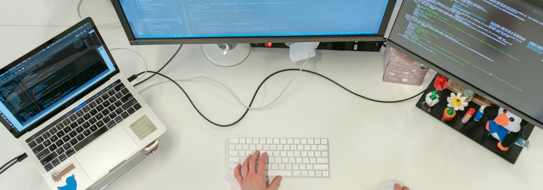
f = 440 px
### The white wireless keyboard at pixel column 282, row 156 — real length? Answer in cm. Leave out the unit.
26.8

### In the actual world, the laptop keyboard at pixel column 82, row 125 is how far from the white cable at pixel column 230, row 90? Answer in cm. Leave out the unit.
39.7

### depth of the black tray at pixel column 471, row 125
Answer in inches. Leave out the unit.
46.1

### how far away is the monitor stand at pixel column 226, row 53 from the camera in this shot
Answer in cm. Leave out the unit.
128.5

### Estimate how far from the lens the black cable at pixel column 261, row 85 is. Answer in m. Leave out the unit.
1.244

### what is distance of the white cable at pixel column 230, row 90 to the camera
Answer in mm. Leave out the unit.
1238

